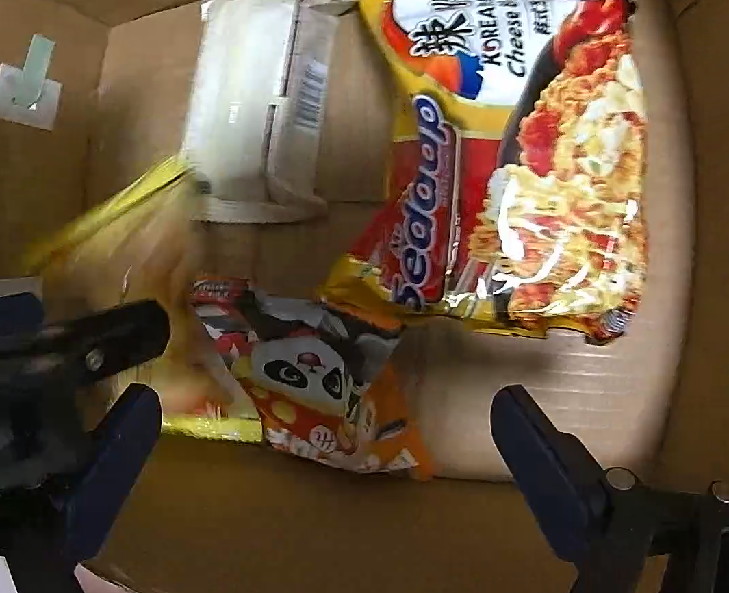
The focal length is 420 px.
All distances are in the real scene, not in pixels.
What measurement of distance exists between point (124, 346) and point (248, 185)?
0.079 metres

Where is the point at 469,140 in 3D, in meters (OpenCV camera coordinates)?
(0.030, -0.043, 0.111)

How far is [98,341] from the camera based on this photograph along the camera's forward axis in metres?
0.082

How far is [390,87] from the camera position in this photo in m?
0.144

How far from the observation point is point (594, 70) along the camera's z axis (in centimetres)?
10.1

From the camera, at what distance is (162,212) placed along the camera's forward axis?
0.457 ft

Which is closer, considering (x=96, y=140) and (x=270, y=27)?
(x=270, y=27)

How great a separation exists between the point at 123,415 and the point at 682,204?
19.0 centimetres

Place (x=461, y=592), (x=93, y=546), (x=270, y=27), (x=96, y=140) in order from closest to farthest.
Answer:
(x=93, y=546) < (x=461, y=592) < (x=270, y=27) < (x=96, y=140)

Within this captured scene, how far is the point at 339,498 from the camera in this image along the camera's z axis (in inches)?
5.78

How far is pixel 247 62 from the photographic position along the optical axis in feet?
0.459

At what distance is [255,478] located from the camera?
15.4cm

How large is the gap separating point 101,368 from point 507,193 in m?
0.114

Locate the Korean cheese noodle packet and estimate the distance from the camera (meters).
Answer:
[519, 134], 0.108 meters

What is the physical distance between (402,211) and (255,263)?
0.076 m

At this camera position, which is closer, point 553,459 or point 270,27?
point 553,459

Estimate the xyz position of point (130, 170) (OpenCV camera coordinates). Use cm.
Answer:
(-11.4, -6.1, 17.7)

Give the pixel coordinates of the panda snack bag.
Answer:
(321, 381)

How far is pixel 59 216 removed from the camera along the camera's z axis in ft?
0.596
